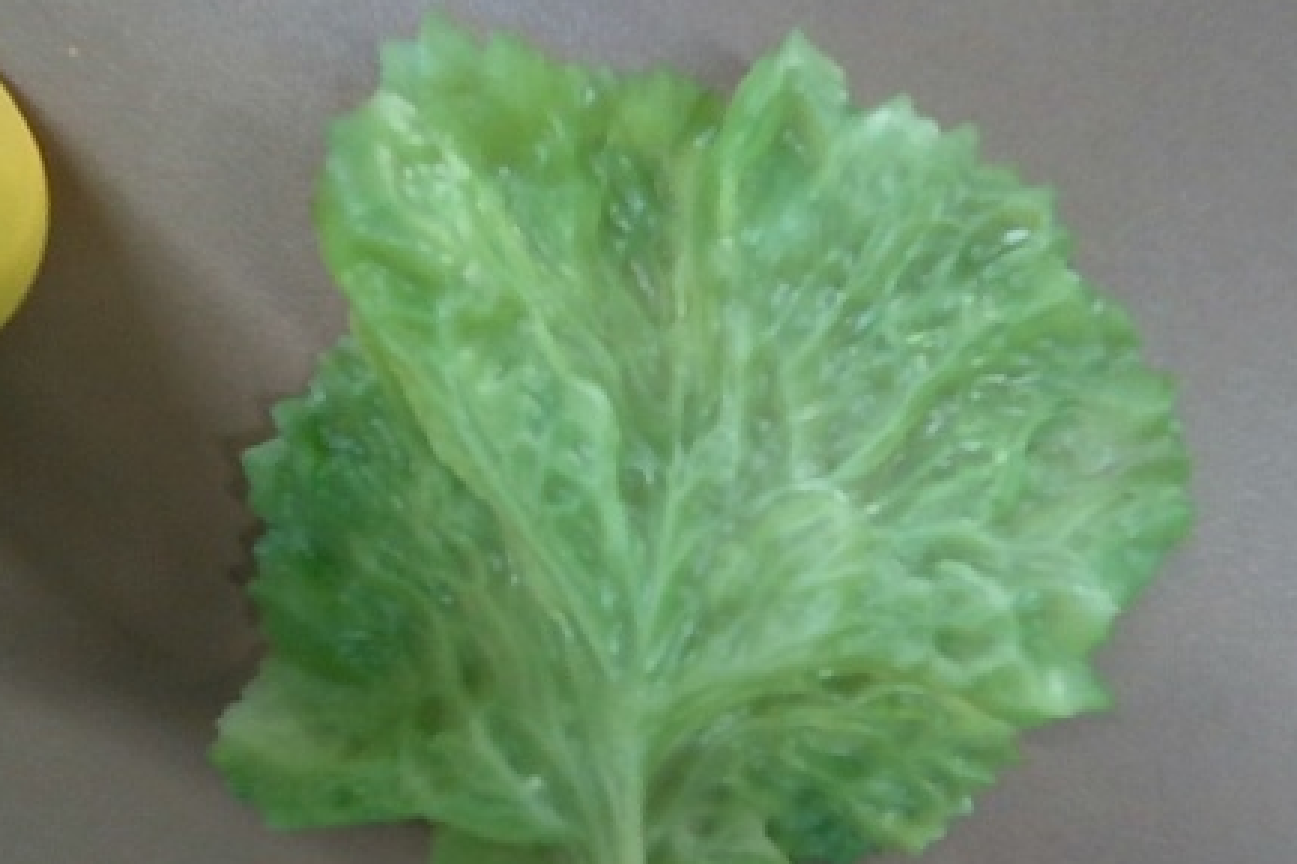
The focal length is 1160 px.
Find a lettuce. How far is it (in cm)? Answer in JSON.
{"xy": [727, 479], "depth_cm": 13.9}
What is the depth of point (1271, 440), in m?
0.154
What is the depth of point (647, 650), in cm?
13.8
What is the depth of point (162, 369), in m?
0.155
